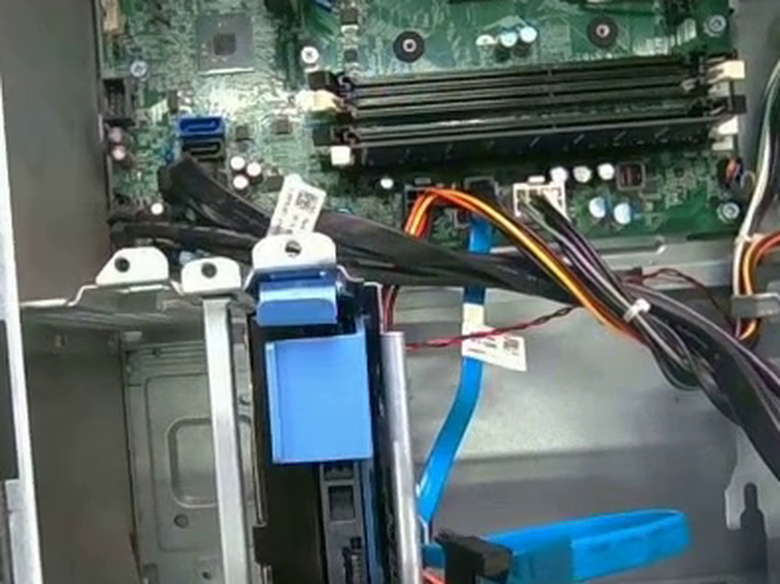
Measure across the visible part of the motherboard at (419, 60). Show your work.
True span ≈ 23.8 cm
Edge pixels: (101, 60), (733, 60)
Apparent span = 733 − 101 = 632 px
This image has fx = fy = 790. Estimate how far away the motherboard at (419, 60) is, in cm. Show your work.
Distance = focal length × true span ÷ apparent span = 790 × 23.8 ÷ 632 = 29.8 cm
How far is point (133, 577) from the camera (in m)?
0.296
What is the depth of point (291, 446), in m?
0.165
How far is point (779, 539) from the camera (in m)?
0.300
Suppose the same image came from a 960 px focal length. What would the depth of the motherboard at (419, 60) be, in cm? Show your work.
Distance = focal length × true span ÷ apparent span = 960 × 23.8 ÷ 632 = 36.2 cm
